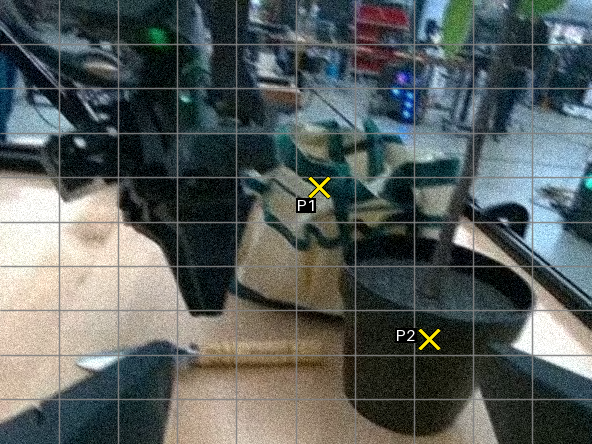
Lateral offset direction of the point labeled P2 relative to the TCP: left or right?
Right.

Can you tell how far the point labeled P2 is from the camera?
27.8 cm.

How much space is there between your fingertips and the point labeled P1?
28.0 cm.

